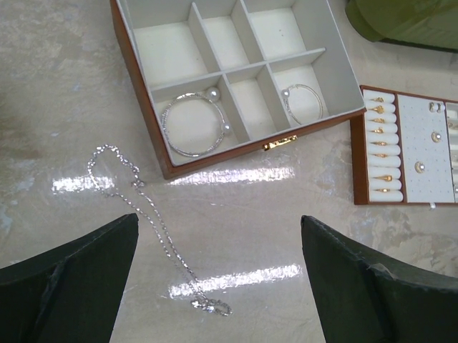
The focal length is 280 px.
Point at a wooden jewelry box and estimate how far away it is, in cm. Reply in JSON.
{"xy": [404, 139], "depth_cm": 37.0}
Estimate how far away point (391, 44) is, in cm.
41.6
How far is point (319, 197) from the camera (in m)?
0.347
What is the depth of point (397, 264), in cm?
8.2
